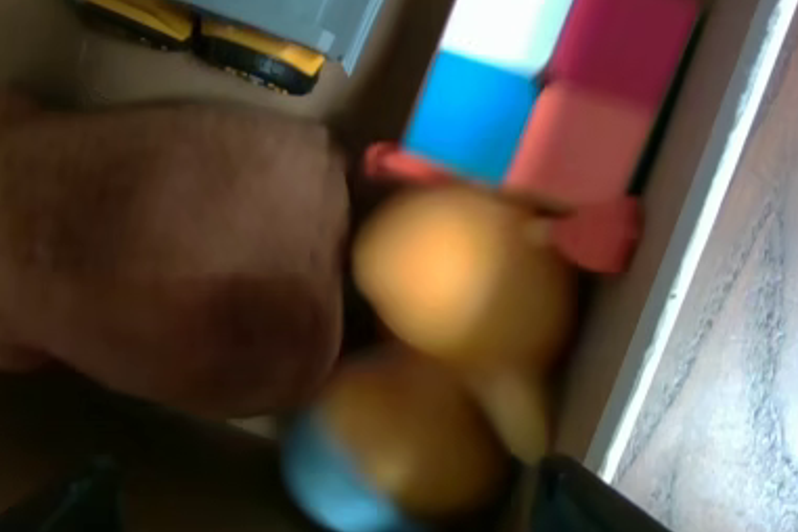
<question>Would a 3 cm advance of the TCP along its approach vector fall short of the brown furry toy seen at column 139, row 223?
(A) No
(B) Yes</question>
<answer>B</answer>
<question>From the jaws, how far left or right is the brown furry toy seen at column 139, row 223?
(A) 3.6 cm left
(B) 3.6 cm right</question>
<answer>A</answer>
